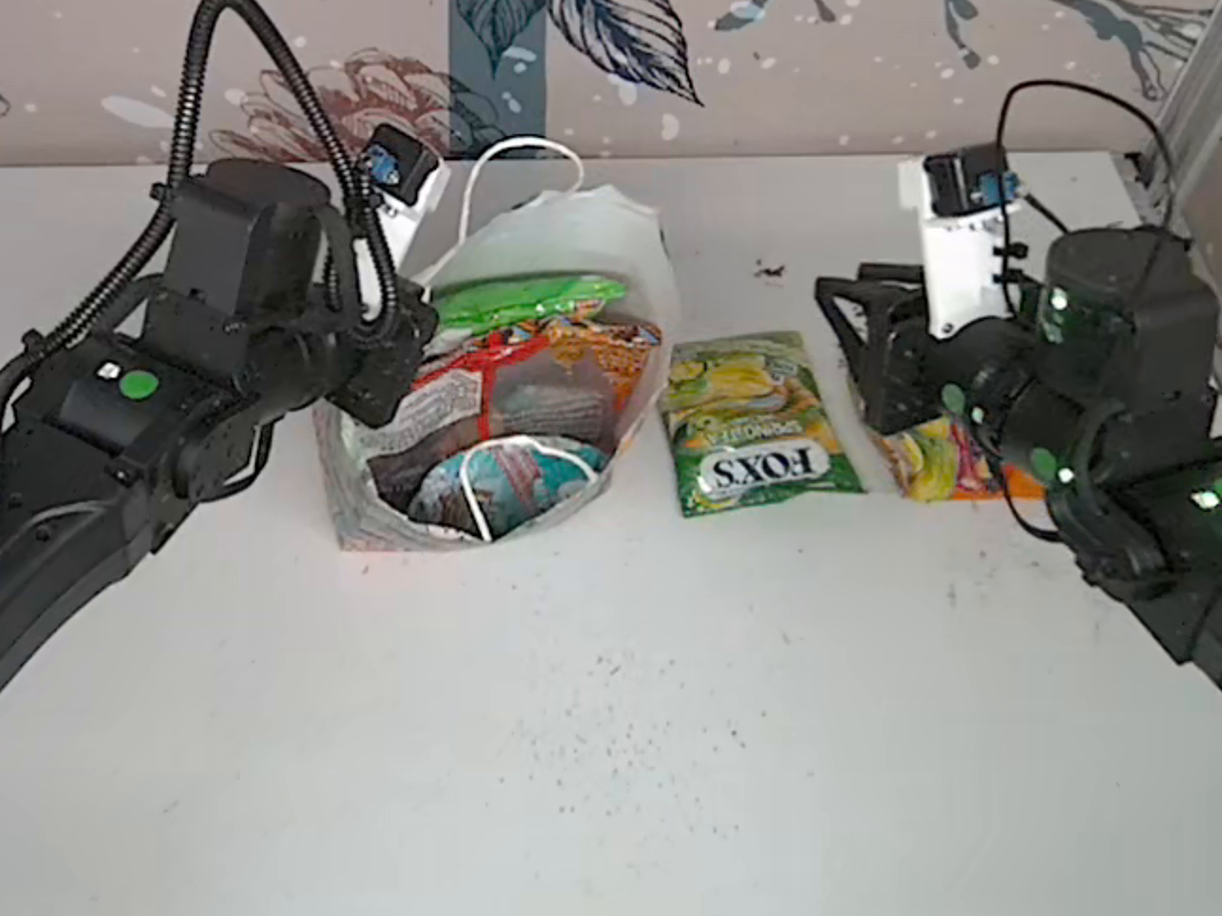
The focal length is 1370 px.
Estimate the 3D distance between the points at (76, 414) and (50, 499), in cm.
4.7
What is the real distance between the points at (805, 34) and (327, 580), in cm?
61.0
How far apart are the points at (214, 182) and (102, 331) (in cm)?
8.5
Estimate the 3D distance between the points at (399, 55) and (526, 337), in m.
0.428
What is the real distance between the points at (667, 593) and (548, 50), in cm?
48.2
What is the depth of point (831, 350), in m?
1.109
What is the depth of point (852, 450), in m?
1.049
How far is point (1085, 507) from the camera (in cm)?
58.7
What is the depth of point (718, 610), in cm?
96.6
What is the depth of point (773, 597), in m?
0.975
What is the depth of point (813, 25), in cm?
117.4
